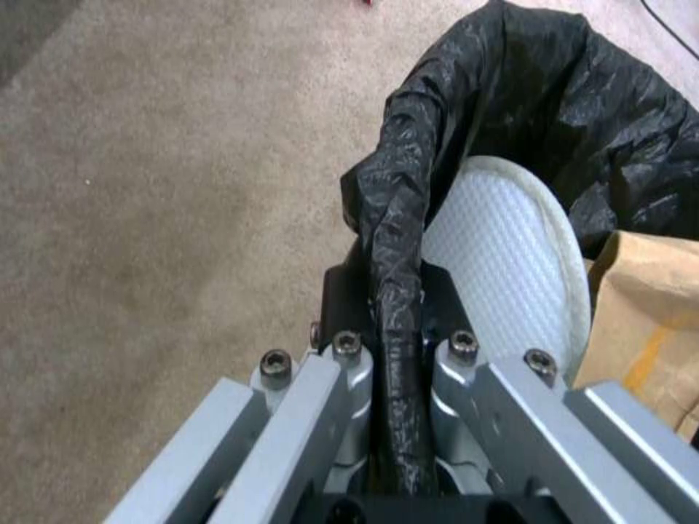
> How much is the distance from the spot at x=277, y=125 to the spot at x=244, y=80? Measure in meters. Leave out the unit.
0.080
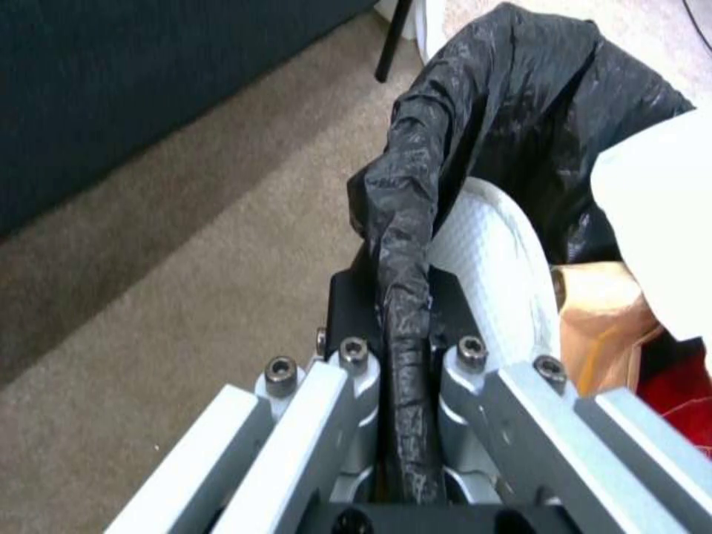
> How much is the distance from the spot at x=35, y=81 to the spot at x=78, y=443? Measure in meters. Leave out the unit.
0.295
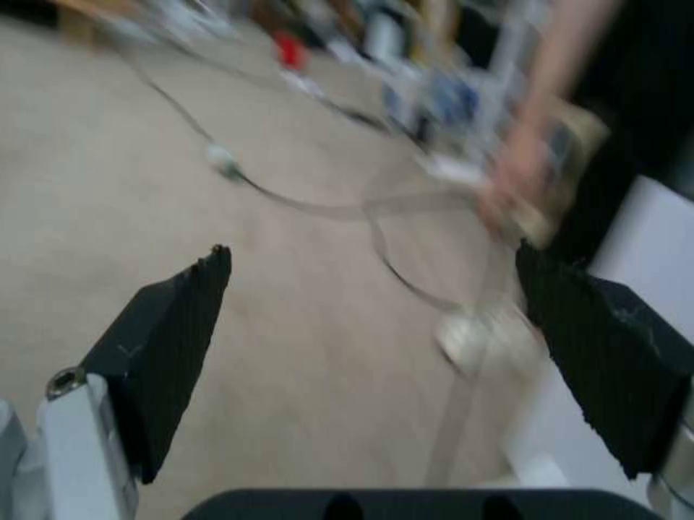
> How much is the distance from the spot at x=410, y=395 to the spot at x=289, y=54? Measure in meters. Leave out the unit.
2.372
